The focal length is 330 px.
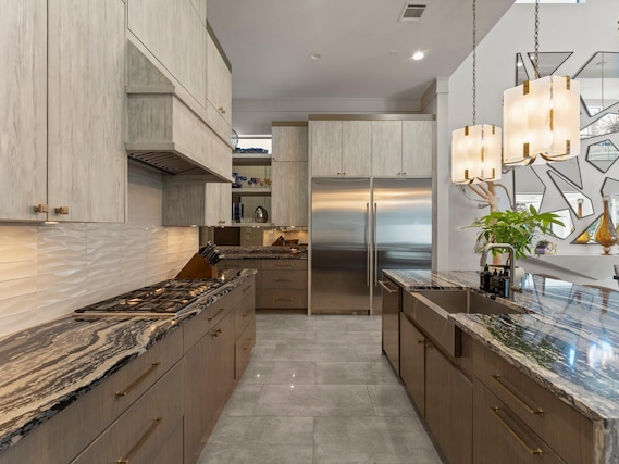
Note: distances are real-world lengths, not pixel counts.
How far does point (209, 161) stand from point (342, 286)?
3.01m

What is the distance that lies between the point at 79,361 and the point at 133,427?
30 cm

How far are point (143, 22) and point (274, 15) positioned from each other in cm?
201

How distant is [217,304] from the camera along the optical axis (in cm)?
204

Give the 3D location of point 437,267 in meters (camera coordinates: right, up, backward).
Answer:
(1.85, -0.52, -4.68)

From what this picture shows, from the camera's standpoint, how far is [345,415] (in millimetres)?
2207

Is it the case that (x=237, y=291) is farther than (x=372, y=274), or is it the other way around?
(x=372, y=274)

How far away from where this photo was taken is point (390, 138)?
4.69 metres

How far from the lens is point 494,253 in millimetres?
2143

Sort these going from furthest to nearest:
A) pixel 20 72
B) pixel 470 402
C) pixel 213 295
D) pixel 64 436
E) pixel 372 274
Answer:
pixel 372 274 → pixel 213 295 → pixel 470 402 → pixel 20 72 → pixel 64 436

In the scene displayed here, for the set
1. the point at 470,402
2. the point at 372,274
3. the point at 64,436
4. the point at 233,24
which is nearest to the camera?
the point at 64,436

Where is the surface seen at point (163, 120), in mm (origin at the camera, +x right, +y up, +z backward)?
(-711, 548, -1624)

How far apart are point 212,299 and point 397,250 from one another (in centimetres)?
327

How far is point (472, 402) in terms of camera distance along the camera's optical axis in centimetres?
131

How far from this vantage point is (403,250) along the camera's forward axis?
4.64 metres

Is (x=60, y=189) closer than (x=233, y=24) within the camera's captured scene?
Yes

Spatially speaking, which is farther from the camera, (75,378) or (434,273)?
(434,273)

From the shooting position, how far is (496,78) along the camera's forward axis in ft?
16.1

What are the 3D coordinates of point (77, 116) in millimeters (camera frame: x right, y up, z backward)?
(-861, 429, -1243)

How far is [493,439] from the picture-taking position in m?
1.13

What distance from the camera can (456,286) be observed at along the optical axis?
7.33 ft

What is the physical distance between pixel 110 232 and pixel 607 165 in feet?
21.0

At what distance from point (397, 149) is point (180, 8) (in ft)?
11.0
